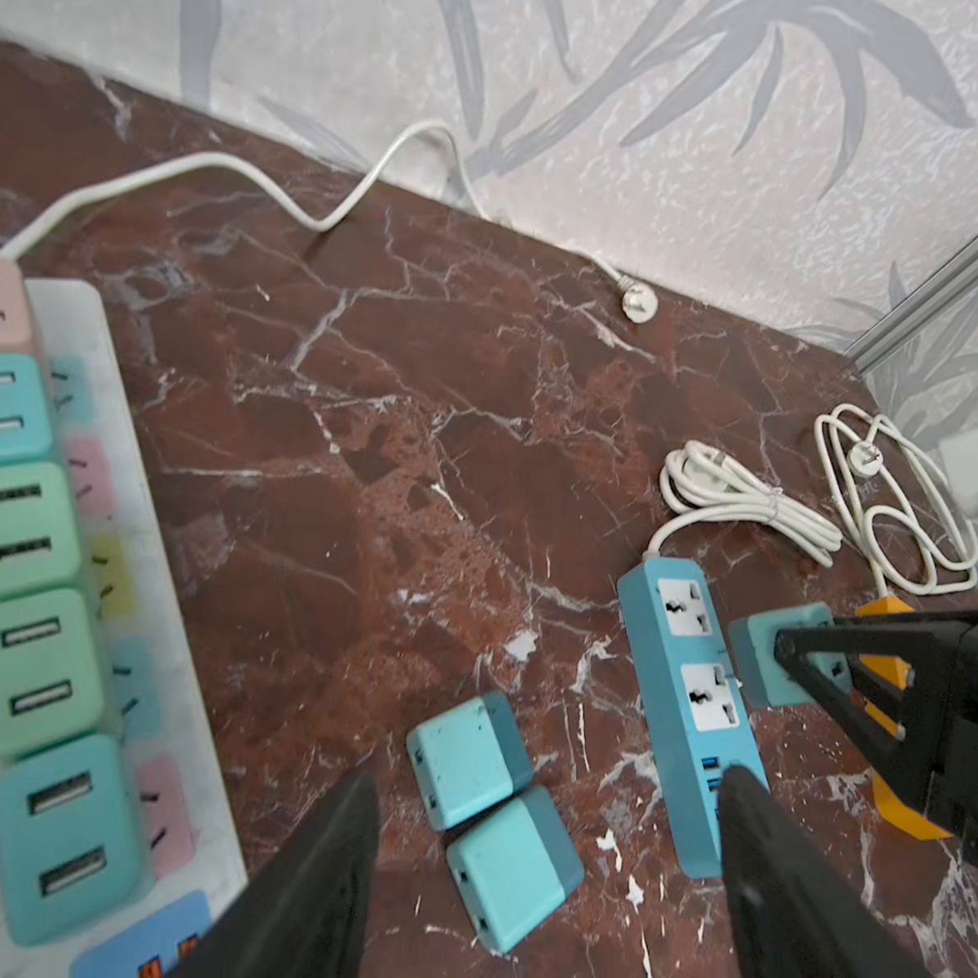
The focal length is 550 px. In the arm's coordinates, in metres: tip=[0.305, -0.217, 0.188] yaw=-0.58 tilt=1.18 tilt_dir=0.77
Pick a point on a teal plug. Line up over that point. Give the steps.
Teal plug: at (755, 649)
Where the gripper would land: (332, 877)
Gap right in the image: about 0.169 m
Gap up in the image: about 0.089 m
Image right, in the arm's axes = (cos(yaw), sin(yaw)) = (cos(-0.58), sin(-0.58)) = (0.836, -0.548)
Image up, in the arm's axes = (-sin(yaw), cos(yaw)) = (0.548, 0.836)
Move = gap right * image right + gap up * image up = 0.169 * (0.836, -0.548) + 0.089 * (0.548, 0.836) = (0.190, -0.018) m
New position = tip + move = (0.305, -0.217) + (0.190, -0.018) = (0.495, -0.235) m
Distance to move = sqrt(0.190^2 + (-0.018)^2) = 0.191 m
Lined up to begin with (within 0.02 m)? 0.191 >= 0.02, so no
